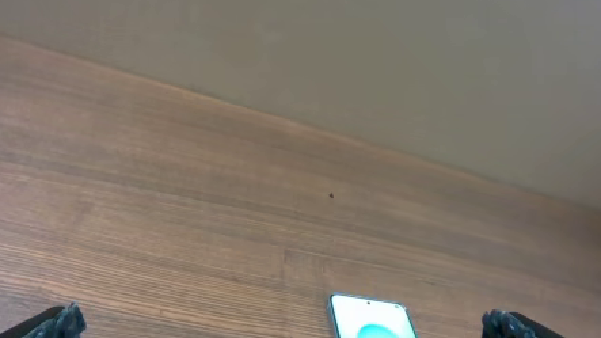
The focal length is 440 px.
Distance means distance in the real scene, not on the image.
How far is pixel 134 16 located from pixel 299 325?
43.4cm

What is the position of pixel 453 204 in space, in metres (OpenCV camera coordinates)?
(0.201, 0.047, 0.581)

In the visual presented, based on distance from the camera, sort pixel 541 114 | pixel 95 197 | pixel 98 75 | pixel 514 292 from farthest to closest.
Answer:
pixel 541 114 → pixel 98 75 → pixel 514 292 → pixel 95 197

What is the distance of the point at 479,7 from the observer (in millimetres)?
569

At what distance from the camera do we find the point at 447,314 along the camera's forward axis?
1.267 feet

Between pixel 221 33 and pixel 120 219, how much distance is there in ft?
1.01

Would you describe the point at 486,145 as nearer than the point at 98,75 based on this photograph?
No

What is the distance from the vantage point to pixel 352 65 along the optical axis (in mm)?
598

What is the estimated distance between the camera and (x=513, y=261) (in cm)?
50.7

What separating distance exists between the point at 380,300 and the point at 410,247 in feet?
0.34

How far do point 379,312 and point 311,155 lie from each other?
0.829 ft

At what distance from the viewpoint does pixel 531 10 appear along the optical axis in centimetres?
57.5

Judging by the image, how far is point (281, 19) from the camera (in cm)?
56.2

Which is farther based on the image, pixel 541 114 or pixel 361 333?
pixel 541 114

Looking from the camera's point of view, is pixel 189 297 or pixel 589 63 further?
pixel 589 63

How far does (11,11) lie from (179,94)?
0.23 m

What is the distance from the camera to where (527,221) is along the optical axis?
612mm

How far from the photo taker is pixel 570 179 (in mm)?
719

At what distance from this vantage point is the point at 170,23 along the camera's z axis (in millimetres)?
555

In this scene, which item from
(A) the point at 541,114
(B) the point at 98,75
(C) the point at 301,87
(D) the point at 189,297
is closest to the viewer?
(D) the point at 189,297

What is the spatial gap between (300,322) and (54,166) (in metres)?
0.25

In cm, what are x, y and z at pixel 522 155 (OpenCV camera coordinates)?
(34.6, -2.1, 68.9)

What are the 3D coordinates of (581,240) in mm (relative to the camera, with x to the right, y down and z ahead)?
(396, 102, 622)
